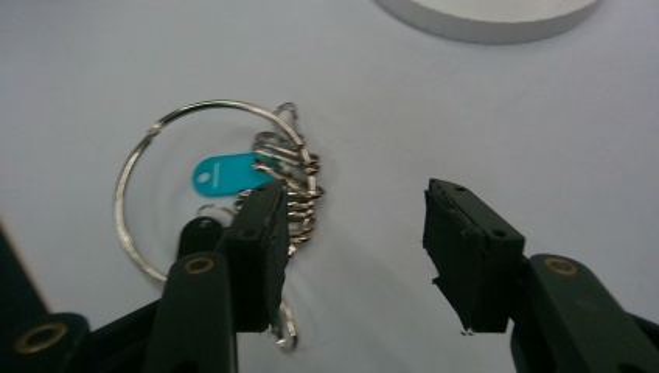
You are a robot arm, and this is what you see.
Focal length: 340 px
Query: What distance is the blue tag from the camera at?
Result: 16.8cm
Query: How long would the blue tag be if I held it up to a ruler?
Result: 3.5cm
